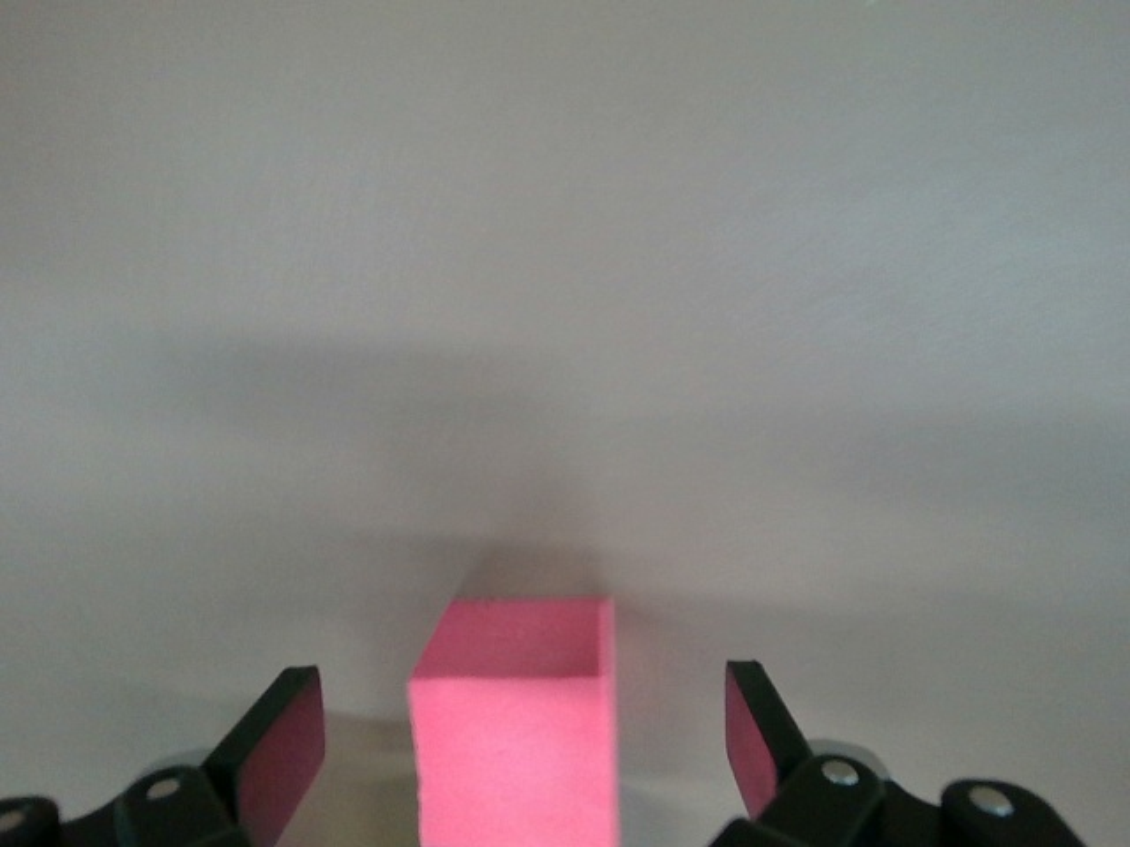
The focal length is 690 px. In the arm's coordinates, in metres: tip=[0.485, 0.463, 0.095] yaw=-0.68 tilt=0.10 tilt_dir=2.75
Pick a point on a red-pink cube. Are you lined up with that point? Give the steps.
Red-pink cube: pixel (514, 717)
Going straight down, the gripper lands at: (562, 547)
Error right in the picture: about -0.009 m
Error up in the picture: about -0.035 m
Picture right, in the arm's axes = (cos(yaw), sin(yaw)) = (cos(-0.68), sin(-0.68)) = (0.778, -0.629)
Picture up, in the arm's axes = (-sin(yaw), cos(yaw)) = (0.629, 0.778)
Move = error right * picture right + error up * picture up = -0.009 * (0.778, -0.629) + (-0.035) * (0.629, 0.778) = (-0.029, -0.022) m
Goal = tip + move = (0.485, 0.463) + (-0.029, -0.022) = (0.456, 0.441) m
Length of the move = sqrt((-0.029)^2 + (-0.022)^2) = 0.036 m
Lined up (within 0.02 m)? 0.036 >= 0.02, so no
